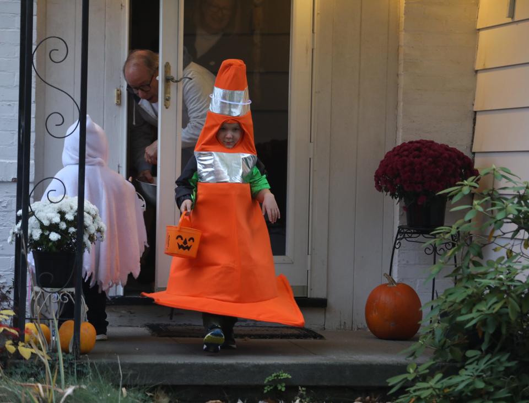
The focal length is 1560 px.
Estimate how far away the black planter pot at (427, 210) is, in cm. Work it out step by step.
Edges: (403, 209), (445, 209)
True size ≈ 27.6 cm
Size in the image = 445 - 403 = 42 px
Distance from the camera = focal length * true size / size in the image = 1560 * 27.6 / 42 = 1025.1 cm
